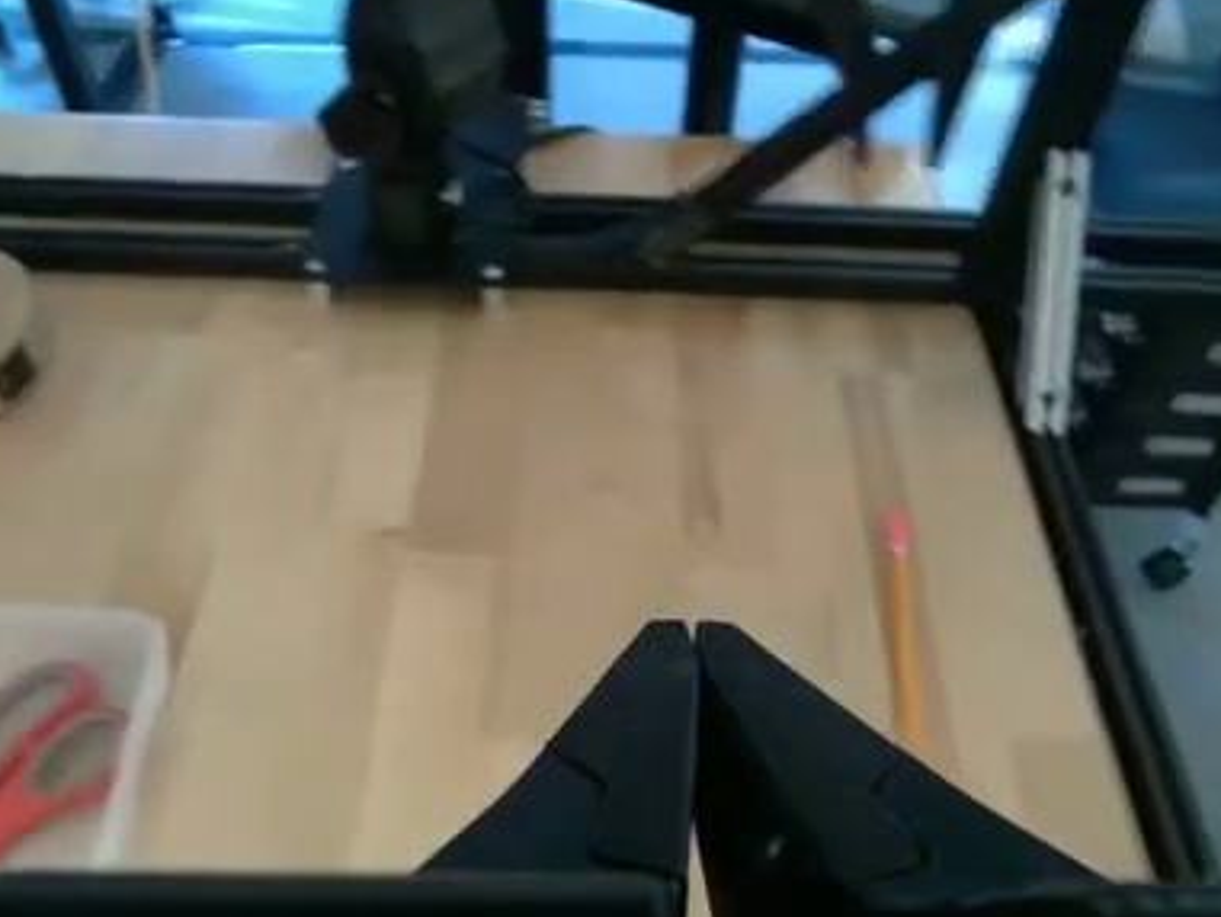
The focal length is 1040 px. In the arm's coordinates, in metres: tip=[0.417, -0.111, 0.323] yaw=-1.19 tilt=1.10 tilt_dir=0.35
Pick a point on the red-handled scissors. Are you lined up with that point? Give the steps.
Red-handled scissors: at (27, 780)
Where the gripper would land, going straight down: below the image
Error right in the image ≈ -0.229 m
Error up in the image ≈ 0.144 m
Image right, in the arm's axes = (cos(yaw), sin(yaw)) = (cos(-1.19), sin(-1.19)) = (0.372, -0.928)
Image up, in the arm's axes = (-sin(yaw), cos(yaw)) = (0.928, 0.372)
Move = error right * image right + error up * image up = -0.229 * (0.372, -0.928) + 0.144 * (0.928, 0.372) = (0.048, 0.266) m
Goal = tip + move = (0.417, -0.111) + (0.048, 0.266) = (0.465, 0.155) m
Distance to move = sqrt(0.048^2 + 0.266^2) = 0.270 m
Lined up (within 0.02 m)? 0.270 >= 0.02, so no
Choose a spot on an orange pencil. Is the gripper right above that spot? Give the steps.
Orange pencil: at (902, 642)
Where the gripper would land, going straight down: below the image
Error right in the image ≈ 0.151 m
Error up in the image ≈ 0.225 m
Image right, in the arm's axes = (cos(yaw), sin(yaw)) = (cos(-1.19), sin(-1.19)) = (0.372, -0.928)
Image up, in the arm's axes = (-sin(yaw), cos(yaw)) = (0.928, 0.372)
Move = error right * image right + error up * image up = 0.151 * (0.372, -0.928) + 0.225 * (0.928, 0.372) = (0.265, -0.056) m
Goal = tip + move = (0.417, -0.111) + (0.265, -0.056) = (0.682, -0.167) m
Distance to move = sqrt(0.265^2 + (-0.056)^2) = 0.271 m
Lined up (within 0.02 m)? 0.271 >= 0.02, so no
